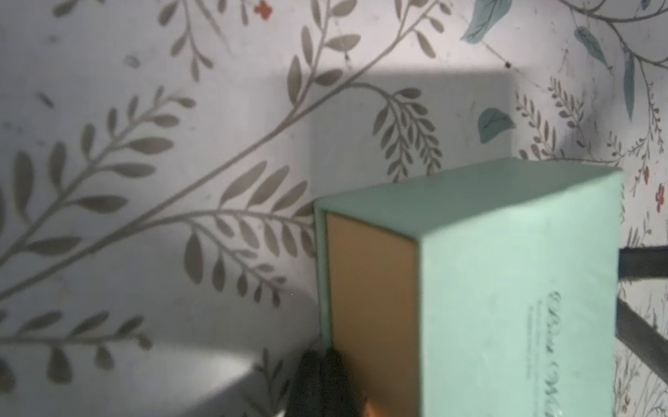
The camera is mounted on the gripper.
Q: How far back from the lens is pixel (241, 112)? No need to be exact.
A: 8 centimetres
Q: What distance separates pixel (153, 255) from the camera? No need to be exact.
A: 7 centimetres
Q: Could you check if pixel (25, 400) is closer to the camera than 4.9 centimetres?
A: nope
